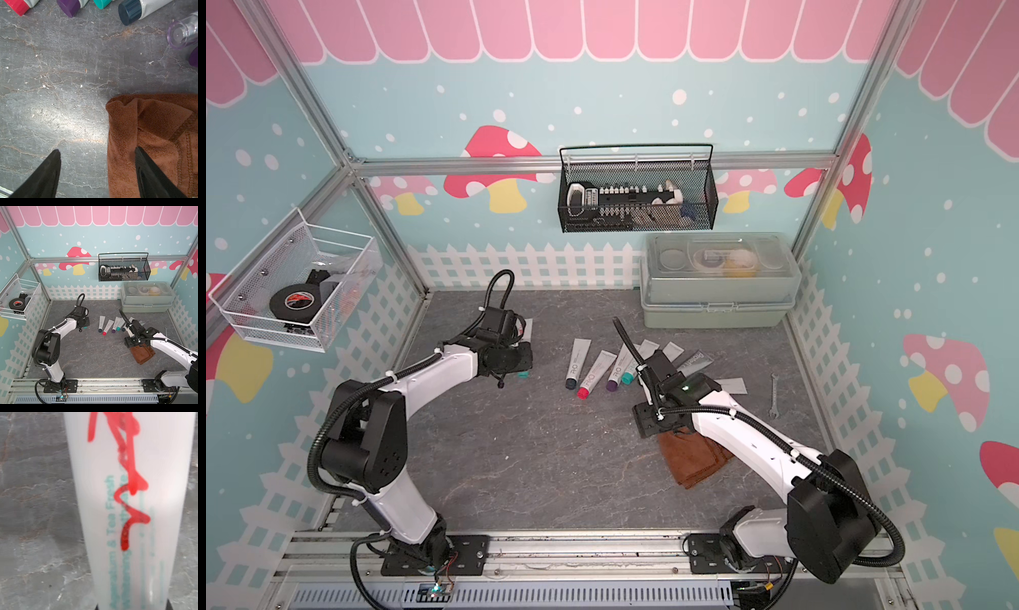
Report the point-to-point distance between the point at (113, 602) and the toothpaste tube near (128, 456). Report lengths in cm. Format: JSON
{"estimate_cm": 4.9}

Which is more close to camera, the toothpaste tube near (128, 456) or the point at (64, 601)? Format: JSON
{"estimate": "toothpaste tube near (128, 456)"}

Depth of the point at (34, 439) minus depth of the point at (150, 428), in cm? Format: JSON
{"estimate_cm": 10.6}

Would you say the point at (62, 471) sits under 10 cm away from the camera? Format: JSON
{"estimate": false}

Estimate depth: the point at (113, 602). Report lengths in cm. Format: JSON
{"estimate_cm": 7.6}

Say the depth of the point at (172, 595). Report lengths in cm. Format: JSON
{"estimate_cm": 16.3}

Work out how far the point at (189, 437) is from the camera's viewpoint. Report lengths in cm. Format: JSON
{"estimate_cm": 6.4}

